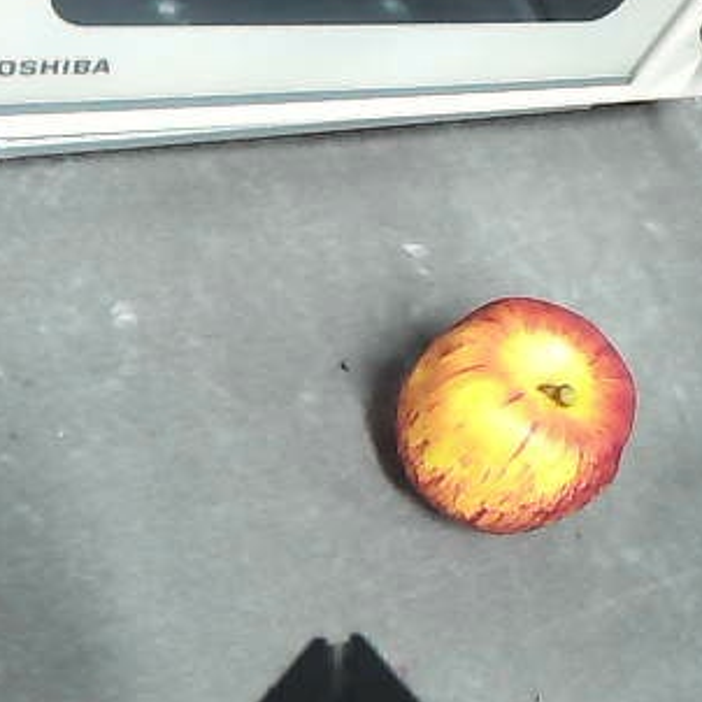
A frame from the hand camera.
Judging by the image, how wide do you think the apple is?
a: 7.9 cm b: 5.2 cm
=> a
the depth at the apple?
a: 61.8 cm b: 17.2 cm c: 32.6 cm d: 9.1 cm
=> c
